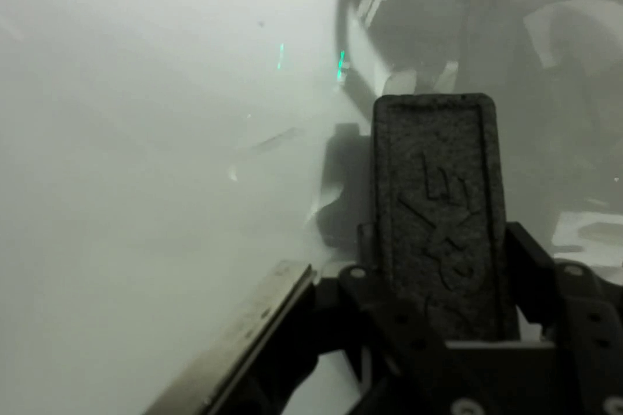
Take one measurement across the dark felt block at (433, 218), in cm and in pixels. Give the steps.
Physical size ≈ 4.7 cm
Opposite edges: (378, 225), (504, 211)
Size in the image = √((504 - 378)² + (225 - 211)²) = 127 px
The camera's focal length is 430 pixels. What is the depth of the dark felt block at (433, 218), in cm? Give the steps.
Distance = focal length · physical size / size in the image = 430 · 4.7 / 127 = 15.9 cm
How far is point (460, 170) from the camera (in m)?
0.163
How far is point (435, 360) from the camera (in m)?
0.082
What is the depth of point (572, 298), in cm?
10.5
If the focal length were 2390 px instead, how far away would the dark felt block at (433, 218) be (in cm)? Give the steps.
Distance = focal length · physical size / size in the image = 2390 · 4.7 / 127 = 88.4 cm
